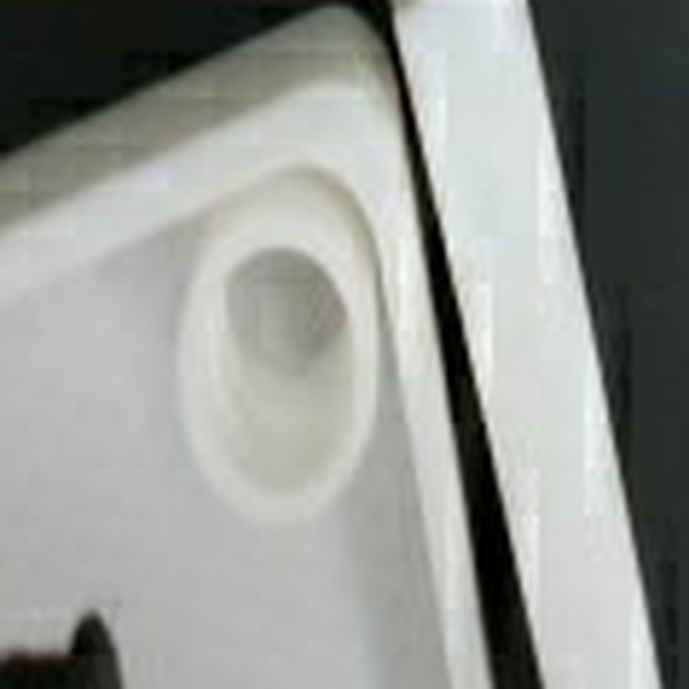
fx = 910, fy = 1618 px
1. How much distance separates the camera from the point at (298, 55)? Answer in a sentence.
I'd estimate 15.6 centimeters.
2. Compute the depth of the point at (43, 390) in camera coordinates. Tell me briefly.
Around 18.4 centimeters.
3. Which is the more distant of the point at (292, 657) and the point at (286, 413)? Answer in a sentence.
The point at (292, 657) is the more distant one.
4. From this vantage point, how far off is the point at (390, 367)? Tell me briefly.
Close to 18.1 centimeters.
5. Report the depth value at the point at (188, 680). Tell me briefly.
About 19.8 centimeters.
